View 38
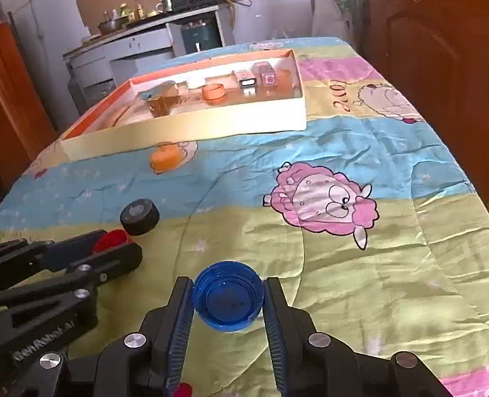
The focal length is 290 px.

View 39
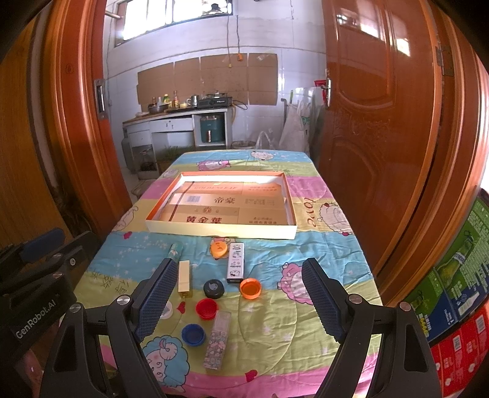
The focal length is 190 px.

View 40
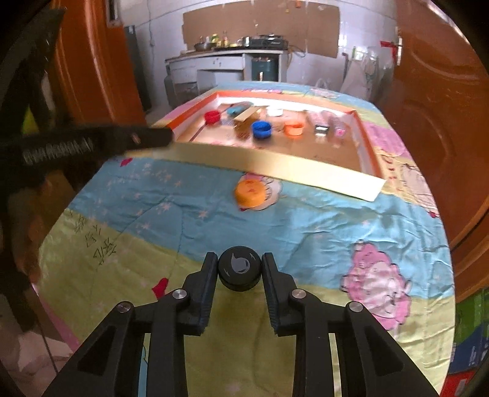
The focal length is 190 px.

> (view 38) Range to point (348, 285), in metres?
From the lens, point (348, 285) is about 0.143 m away.
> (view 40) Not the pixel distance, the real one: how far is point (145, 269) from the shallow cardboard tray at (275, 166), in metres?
Measured point to point, point (145, 269) and the shallow cardboard tray at (275, 166) are 0.163 m apart.
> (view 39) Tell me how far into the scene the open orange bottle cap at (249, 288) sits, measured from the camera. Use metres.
Along the camera's viewing axis, the open orange bottle cap at (249, 288) is 0.260 m out.
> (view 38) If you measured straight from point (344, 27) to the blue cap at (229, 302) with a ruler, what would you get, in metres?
Measured in 3D, the distance from point (344, 27) to the blue cap at (229, 302) is 1.566 m.
